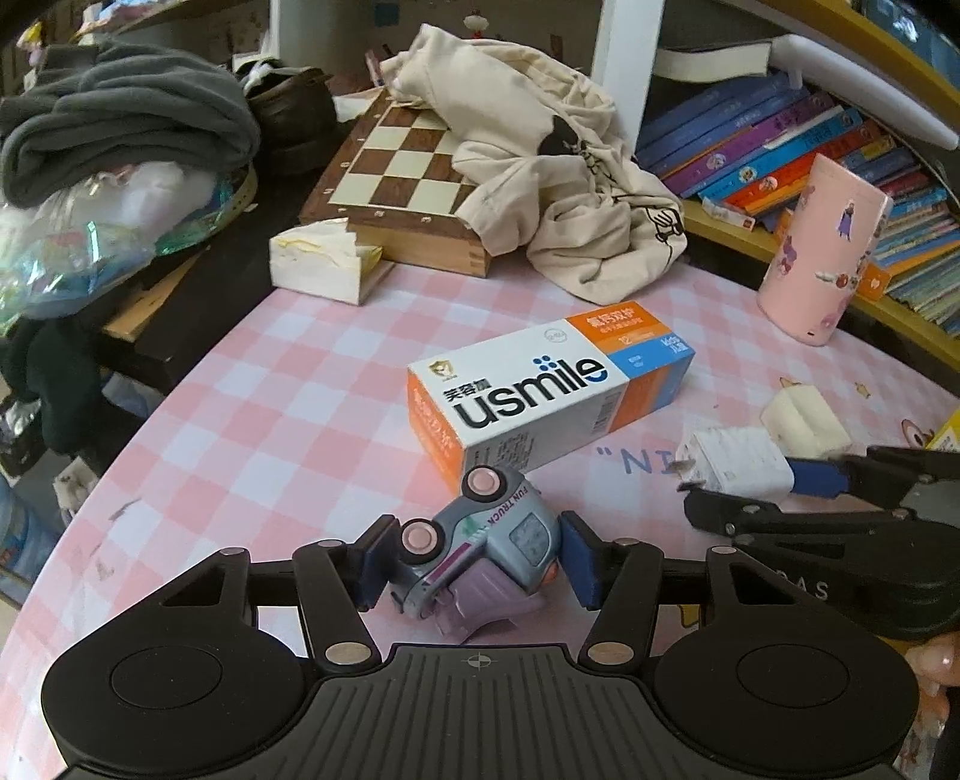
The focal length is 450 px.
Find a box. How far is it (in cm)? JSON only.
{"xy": [518, 399], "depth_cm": 18.7}
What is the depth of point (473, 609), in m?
0.121
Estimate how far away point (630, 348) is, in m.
0.219
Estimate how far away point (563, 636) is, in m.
0.158
